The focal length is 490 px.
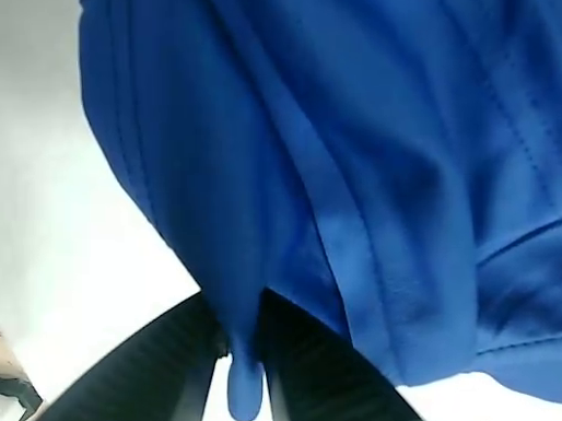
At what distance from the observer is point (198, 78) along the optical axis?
0.13m

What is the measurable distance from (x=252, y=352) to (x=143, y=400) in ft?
0.16

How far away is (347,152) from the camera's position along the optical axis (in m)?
0.14

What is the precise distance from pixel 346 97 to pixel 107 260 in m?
0.11

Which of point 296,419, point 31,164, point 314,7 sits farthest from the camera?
point 31,164

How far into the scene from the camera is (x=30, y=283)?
0.19 metres

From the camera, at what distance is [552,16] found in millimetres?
121

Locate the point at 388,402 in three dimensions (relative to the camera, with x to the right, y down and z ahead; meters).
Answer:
(0.019, 0.034, 0.088)

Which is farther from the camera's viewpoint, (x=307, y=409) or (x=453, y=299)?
(x=453, y=299)

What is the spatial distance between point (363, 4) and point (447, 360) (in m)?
0.12

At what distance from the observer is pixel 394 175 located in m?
0.14

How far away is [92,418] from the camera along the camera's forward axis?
0.267 ft

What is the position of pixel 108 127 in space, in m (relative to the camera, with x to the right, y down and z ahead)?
(-0.051, -0.024, 0.145)

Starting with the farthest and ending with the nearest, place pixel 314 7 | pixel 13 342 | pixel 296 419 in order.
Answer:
pixel 13 342 → pixel 314 7 → pixel 296 419

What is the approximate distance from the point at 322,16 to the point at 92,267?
4.80 inches

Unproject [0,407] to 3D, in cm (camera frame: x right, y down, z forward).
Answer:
(-13.2, 9.3, 22.7)

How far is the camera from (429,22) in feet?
0.41

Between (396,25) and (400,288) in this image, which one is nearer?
(396,25)

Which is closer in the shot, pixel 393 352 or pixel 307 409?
pixel 307 409

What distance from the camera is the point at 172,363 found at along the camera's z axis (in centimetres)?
9.8

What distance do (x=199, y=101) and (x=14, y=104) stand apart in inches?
2.66

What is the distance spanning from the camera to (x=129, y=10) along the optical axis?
0.13 metres

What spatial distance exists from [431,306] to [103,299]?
0.12 meters
